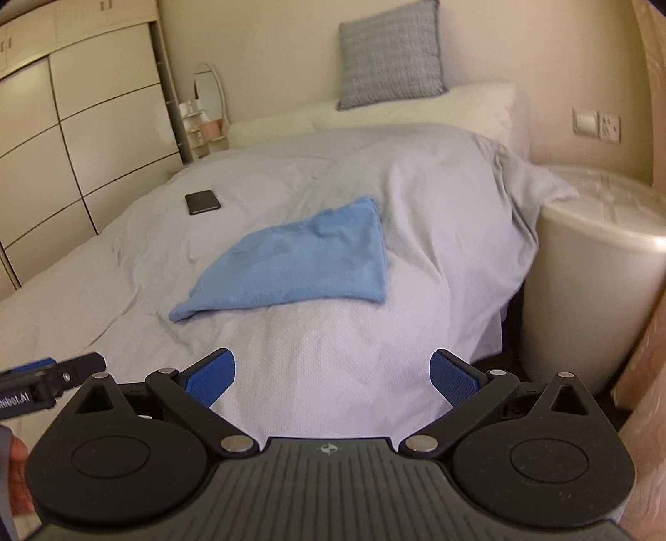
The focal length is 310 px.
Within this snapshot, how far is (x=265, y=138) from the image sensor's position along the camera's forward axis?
122.7cm

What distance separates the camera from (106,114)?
4.611ft

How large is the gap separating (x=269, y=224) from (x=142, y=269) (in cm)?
28.8

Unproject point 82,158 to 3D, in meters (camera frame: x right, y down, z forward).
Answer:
(-1.627, -0.792, 1.385)

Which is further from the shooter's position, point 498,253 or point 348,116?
point 348,116

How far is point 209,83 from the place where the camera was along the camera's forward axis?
148.8 centimetres

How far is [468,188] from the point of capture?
49.4 centimetres

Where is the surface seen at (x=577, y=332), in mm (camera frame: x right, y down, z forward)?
(527, 113, 484)

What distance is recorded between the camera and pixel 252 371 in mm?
265

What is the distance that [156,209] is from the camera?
0.717m

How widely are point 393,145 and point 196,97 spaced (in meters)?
1.723

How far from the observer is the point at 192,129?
5.727 ft

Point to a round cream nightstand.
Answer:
(600,266)

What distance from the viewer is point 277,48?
110.7cm

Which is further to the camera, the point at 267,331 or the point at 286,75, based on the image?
the point at 286,75

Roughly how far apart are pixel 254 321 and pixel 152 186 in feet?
6.676

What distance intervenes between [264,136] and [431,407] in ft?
4.122

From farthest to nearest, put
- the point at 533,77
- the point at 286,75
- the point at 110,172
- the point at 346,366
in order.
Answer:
the point at 110,172, the point at 286,75, the point at 533,77, the point at 346,366
